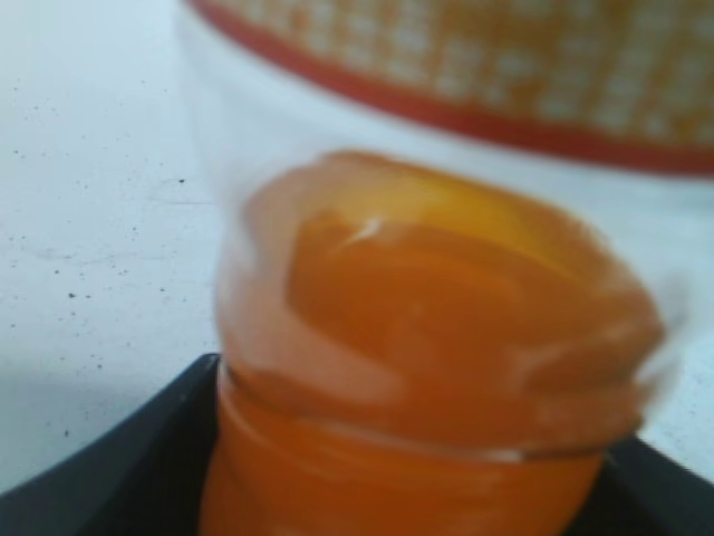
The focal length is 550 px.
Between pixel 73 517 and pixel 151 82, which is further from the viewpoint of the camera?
pixel 151 82

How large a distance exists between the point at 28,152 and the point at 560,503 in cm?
26.3

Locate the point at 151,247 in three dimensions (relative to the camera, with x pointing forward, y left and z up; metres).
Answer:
(0.226, 0.086, 0.002)

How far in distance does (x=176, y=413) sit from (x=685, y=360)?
0.633 feet

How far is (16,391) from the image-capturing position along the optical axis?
0.170 meters

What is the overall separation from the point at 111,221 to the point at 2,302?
0.176 feet

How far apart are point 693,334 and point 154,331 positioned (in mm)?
203

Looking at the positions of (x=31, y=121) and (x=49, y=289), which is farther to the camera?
(x=31, y=121)

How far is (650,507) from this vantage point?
0.224 ft

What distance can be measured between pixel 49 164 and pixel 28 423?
13.4cm

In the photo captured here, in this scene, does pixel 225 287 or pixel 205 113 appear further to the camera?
pixel 205 113

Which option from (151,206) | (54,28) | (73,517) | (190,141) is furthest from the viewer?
(54,28)

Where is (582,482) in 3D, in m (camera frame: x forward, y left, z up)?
(0.087, -0.035, -0.036)

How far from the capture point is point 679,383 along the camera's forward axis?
7.73 inches

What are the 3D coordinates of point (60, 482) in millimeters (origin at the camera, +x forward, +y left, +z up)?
(68, 37, -28)

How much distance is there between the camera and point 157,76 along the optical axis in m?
0.332

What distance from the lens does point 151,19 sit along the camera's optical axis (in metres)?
0.389

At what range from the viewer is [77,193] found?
0.241 meters

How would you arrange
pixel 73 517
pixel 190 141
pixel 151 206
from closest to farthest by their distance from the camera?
pixel 73 517 → pixel 151 206 → pixel 190 141

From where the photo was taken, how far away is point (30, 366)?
0.177 m

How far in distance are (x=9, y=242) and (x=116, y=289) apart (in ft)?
0.157

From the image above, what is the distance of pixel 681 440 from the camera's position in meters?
0.178

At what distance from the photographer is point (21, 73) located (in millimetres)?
302
